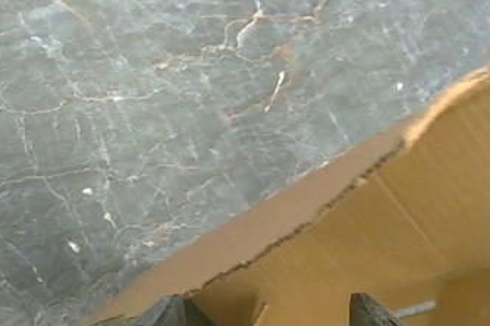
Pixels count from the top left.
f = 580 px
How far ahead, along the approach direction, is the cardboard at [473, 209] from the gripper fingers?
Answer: 34 mm
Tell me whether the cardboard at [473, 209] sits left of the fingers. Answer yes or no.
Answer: no
